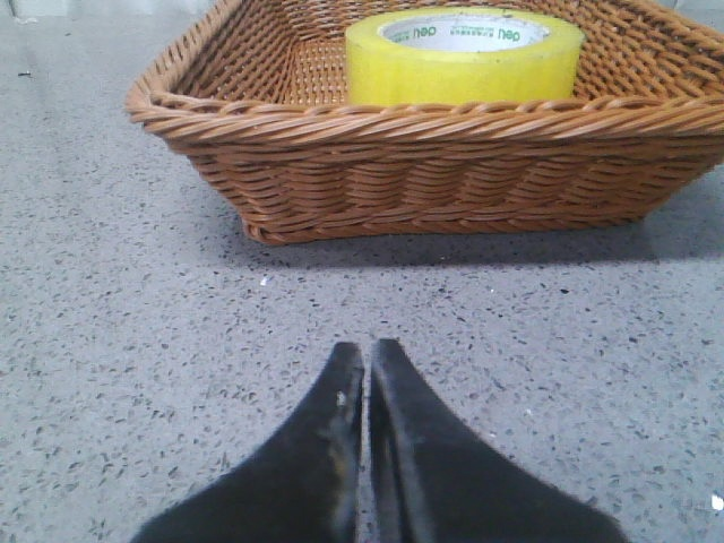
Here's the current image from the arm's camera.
Depth comparison of the surface at (188, 50) and the surface at (273, 420): the farther is the surface at (188, 50).
Measured from the camera, the surface at (640, 123) is 176 mm away.
The Euclidean distance from the surface at (380, 295) to the surface at (640, 123) measures 105 mm.
Of the surface at (236, 460) and the surface at (519, 187), the more remote from the camera is the surface at (519, 187).
The estimated depth of the surface at (380, 295) from the camera is 212 mm.
